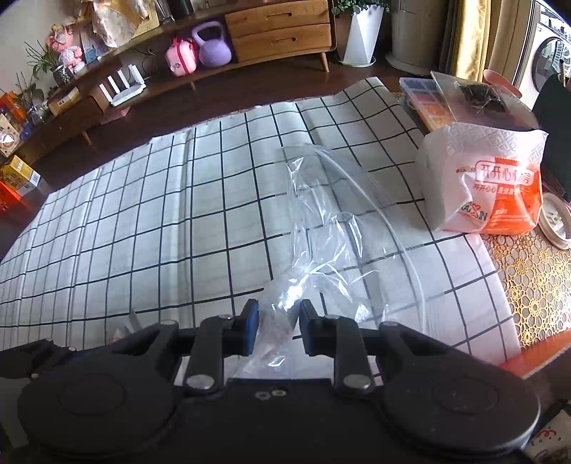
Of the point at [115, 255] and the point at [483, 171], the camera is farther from the point at [115, 255].
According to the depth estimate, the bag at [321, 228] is 24.8 centimetres from the camera.
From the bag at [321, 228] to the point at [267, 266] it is 6.1 centimetres.
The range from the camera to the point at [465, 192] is 17.0 centimetres.
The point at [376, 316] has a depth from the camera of 20.1 centimetres.
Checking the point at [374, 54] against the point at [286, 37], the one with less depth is the point at [286, 37].
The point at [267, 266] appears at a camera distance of 24.0 centimetres.
